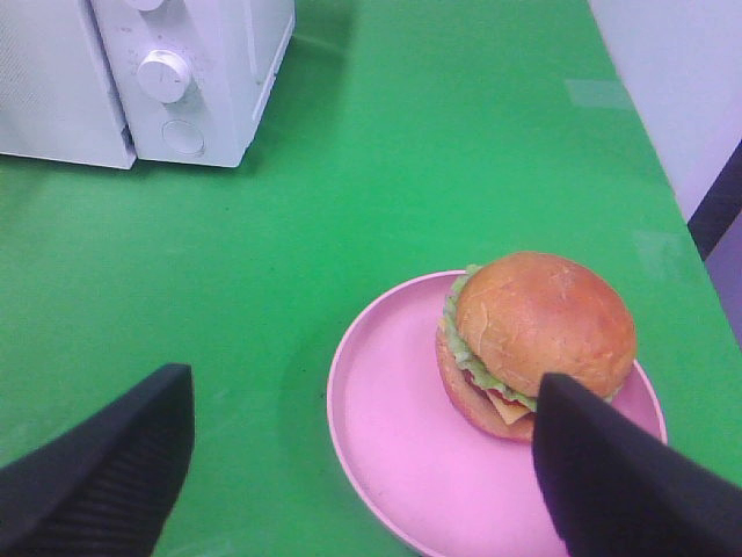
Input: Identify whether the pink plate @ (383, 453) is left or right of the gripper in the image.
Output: Right!
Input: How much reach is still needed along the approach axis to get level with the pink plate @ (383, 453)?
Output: 19.4 centimetres more.
